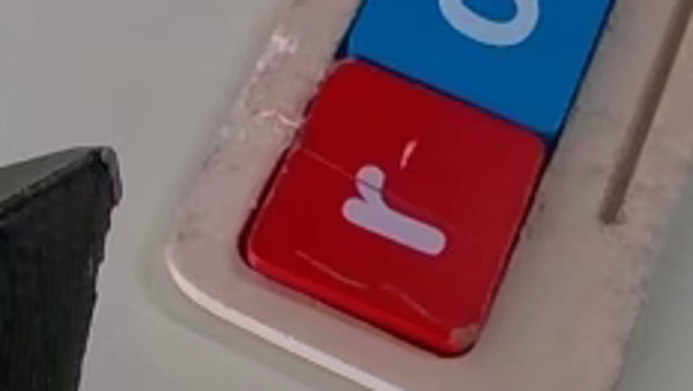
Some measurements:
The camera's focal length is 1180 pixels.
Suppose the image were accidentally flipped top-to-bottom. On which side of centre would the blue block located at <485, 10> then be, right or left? Right.
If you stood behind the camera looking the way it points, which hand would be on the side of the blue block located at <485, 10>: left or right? Right.
